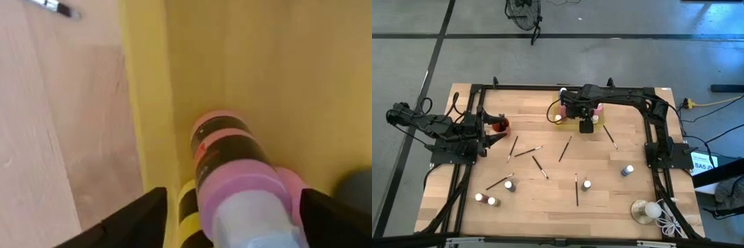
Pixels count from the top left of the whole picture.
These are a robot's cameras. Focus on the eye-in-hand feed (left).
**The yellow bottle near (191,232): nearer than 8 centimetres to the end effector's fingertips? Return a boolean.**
True

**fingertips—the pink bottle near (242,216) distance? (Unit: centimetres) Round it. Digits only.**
3

